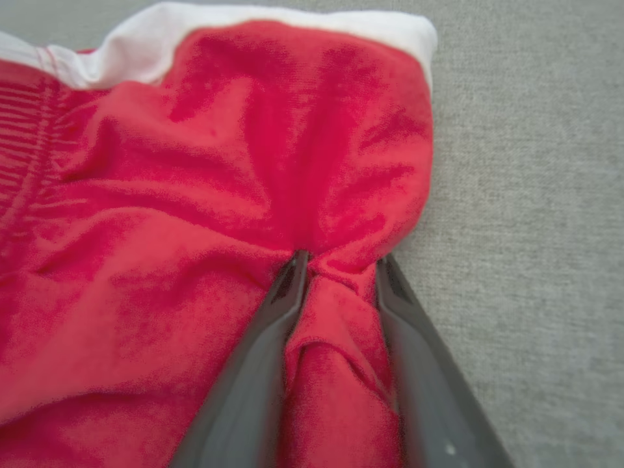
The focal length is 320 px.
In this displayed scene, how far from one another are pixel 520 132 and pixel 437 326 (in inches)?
3.09

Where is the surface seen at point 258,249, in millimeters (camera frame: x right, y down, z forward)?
(-16, 5, 96)

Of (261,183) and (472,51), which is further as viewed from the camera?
(472,51)

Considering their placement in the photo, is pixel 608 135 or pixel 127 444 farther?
pixel 608 135

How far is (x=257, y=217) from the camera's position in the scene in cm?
9.8

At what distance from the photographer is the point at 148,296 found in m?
0.09

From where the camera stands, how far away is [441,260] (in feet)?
0.32

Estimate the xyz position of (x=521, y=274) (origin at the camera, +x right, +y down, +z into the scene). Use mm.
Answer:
(60, 12, 89)

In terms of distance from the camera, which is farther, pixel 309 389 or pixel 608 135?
pixel 608 135

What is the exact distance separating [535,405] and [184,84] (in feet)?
0.43

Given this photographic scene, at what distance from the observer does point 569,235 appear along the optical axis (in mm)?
92

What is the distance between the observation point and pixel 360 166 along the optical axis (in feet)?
0.31

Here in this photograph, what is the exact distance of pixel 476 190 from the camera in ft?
0.34

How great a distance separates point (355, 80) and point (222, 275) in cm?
6.9

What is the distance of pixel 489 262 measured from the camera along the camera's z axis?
0.304 feet

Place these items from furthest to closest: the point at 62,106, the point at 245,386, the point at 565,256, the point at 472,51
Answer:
the point at 472,51, the point at 62,106, the point at 565,256, the point at 245,386

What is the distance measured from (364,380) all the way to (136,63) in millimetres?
119

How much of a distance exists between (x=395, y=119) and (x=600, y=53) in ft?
0.37

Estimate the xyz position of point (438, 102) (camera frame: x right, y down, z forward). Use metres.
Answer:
(0.051, -0.053, 0.126)

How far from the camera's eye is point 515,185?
103 mm

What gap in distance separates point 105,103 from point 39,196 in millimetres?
38

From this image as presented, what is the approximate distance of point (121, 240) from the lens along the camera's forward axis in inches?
3.83

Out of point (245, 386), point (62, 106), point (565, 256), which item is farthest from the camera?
point (62, 106)
